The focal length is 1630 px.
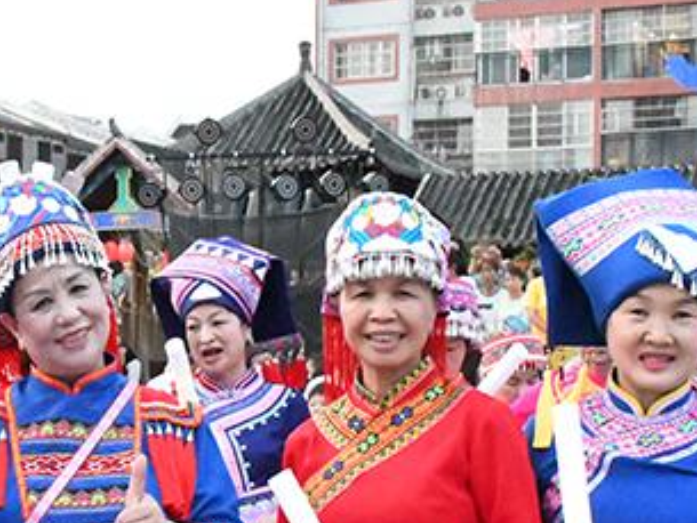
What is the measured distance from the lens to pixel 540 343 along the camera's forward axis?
6.69m

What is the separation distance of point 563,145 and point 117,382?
3376 cm

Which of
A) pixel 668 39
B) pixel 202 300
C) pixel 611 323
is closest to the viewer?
pixel 611 323

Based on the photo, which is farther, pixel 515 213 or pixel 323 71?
pixel 323 71

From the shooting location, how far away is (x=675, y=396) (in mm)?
3095

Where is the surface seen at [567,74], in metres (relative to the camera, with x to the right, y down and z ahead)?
(4.77, -4.08, 36.86)

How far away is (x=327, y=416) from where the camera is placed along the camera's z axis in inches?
128

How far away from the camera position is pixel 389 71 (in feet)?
129

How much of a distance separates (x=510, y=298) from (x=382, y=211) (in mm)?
8293

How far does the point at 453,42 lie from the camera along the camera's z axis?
38.9 m

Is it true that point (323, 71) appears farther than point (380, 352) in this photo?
Yes

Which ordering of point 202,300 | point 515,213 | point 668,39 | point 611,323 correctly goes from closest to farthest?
point 611,323 < point 202,300 < point 515,213 < point 668,39

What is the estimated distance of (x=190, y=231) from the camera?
1708 cm

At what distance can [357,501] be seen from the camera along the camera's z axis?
306 cm

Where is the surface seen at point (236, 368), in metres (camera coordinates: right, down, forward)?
(-0.36, 0.35, 5.24)

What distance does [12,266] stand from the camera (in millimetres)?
3239

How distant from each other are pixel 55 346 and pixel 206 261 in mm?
2106

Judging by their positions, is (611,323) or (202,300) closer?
(611,323)

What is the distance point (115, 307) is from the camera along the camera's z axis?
3.49 metres

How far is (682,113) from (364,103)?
7.47 meters

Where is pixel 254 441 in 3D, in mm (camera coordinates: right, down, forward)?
(-289, 559, 5025)

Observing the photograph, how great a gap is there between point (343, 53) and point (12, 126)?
29.4 feet

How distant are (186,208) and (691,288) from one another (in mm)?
15018
